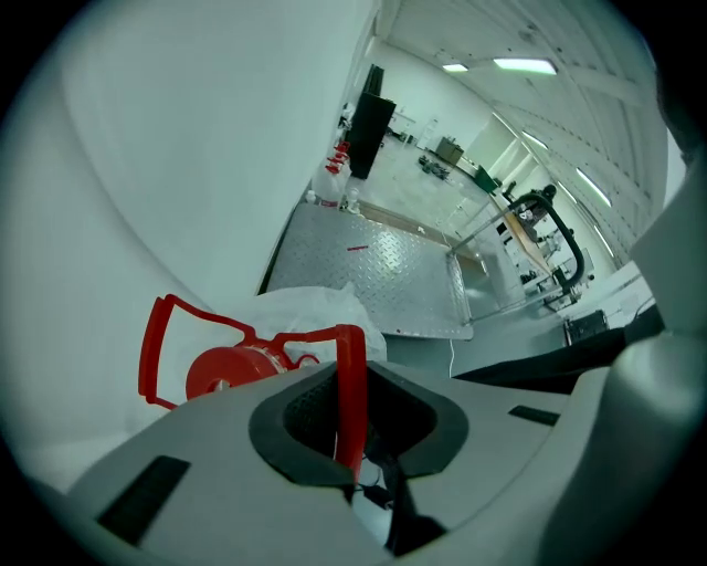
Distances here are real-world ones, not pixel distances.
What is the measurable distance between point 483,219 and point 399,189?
97.18 inches

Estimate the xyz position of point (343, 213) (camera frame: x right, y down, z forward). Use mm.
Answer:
(-58, -394, 910)

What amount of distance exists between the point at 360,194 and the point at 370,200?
0.158 metres

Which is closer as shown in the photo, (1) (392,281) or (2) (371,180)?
(1) (392,281)

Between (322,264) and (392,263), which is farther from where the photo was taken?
(392,263)

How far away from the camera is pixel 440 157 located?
4901 mm

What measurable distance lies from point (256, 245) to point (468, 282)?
63.65 inches

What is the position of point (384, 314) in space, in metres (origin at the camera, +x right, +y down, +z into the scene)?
(0.137, 0.139, 0.697)

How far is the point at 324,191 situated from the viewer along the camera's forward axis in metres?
1.201

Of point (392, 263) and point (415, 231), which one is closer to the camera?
point (392, 263)

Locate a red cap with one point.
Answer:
(223, 370)

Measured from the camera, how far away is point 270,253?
0.665 m

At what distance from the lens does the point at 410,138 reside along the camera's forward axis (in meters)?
4.559

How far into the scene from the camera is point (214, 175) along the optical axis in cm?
22.1

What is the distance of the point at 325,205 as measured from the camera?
4.360ft

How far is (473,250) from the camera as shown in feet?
7.152

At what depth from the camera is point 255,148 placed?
316mm

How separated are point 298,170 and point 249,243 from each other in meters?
0.535

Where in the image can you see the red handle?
[351,366]
